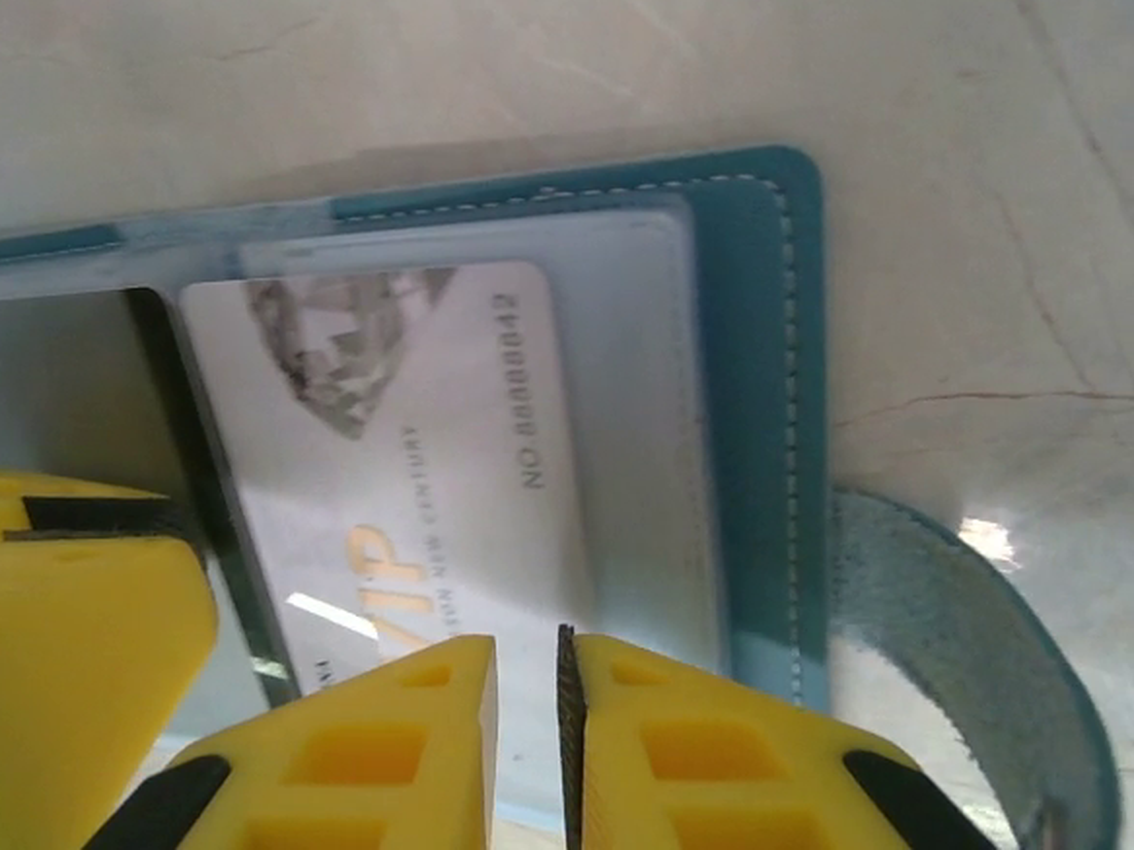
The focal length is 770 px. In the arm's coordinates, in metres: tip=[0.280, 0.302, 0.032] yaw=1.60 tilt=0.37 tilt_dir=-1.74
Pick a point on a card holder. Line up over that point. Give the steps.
Card holder: at (765, 384)
Going straight down, the gripper lands at: (563, 609)
Offset right in the picture ≈ 0.023 m
Offset up in the picture ≈ 0.033 m
Picture right, in the arm's axes = (cos(yaw), sin(yaw)) = (cos(1.60), sin(1.60)) = (-0.029, 1.000)
Picture up, in the arm's axes = (-sin(yaw), cos(yaw)) = (-1.000, -0.029)
Move = offset right · picture right + offset up · picture up = 0.023 · (-0.029, 1.000) + 0.033 · (-1.000, -0.029) = (-0.034, 0.022) m
New position = tip + move = (0.280, 0.302) + (-0.034, 0.022) = (0.246, 0.324) m
Distance to move = √((-0.034)² + 0.022²) = 0.040 m
Lined up already (within 0.02 m)? 0.040 ≥ 0.02, so no
